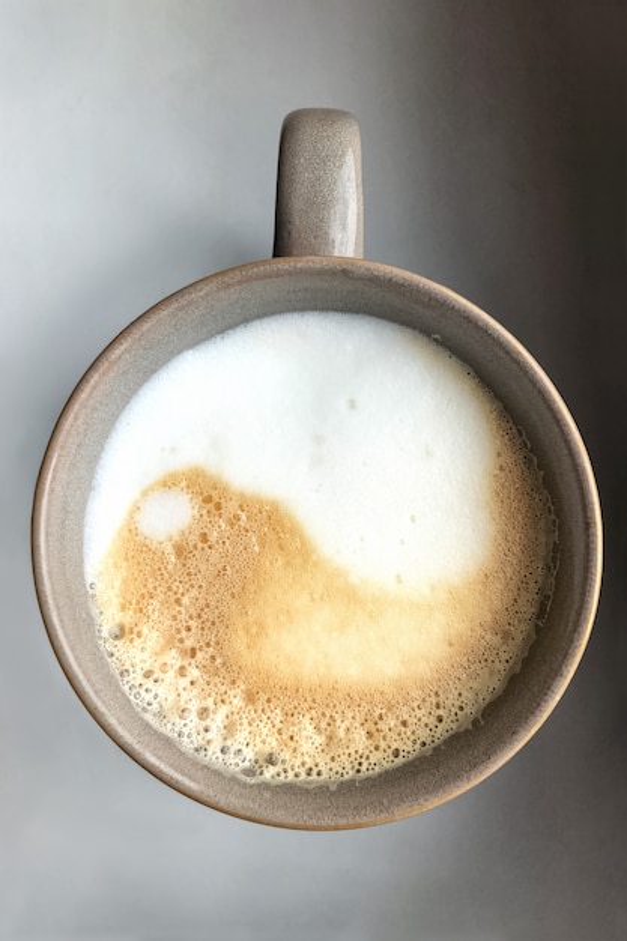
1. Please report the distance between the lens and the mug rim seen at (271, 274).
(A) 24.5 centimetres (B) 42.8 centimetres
A
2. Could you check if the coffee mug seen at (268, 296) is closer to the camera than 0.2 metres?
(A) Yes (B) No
B
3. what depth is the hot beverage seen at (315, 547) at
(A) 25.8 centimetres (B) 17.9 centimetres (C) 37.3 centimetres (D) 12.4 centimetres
A
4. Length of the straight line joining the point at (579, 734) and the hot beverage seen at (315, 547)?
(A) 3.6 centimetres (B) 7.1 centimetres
B
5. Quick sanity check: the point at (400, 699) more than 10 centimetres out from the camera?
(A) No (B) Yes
B
